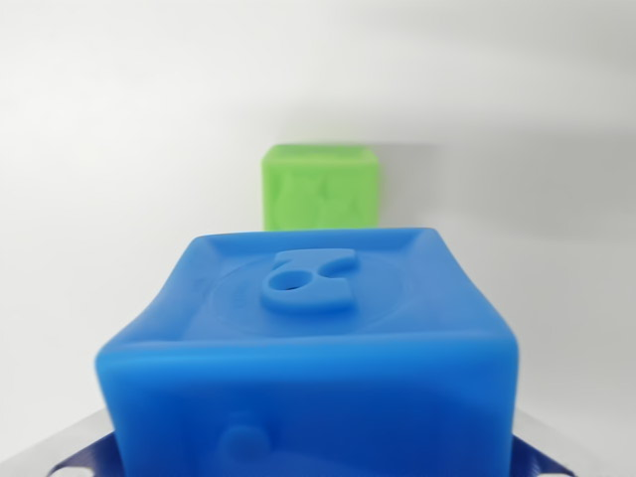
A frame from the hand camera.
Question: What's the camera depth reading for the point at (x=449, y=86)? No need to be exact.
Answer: About 27 centimeters from the camera.

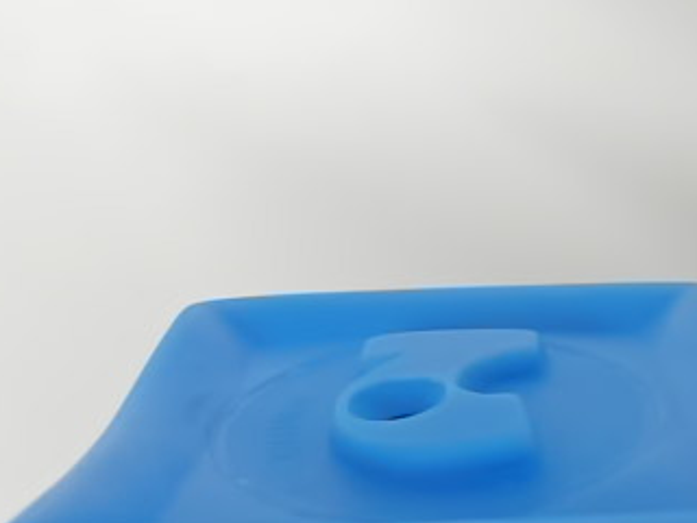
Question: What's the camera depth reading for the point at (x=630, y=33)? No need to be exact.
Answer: About 25 centimeters from the camera.

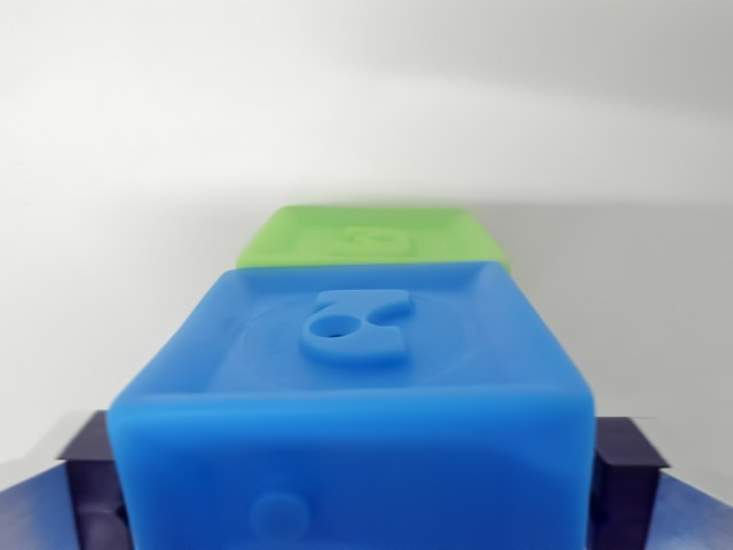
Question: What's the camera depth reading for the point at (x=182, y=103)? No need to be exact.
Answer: About 15 centimeters from the camera.

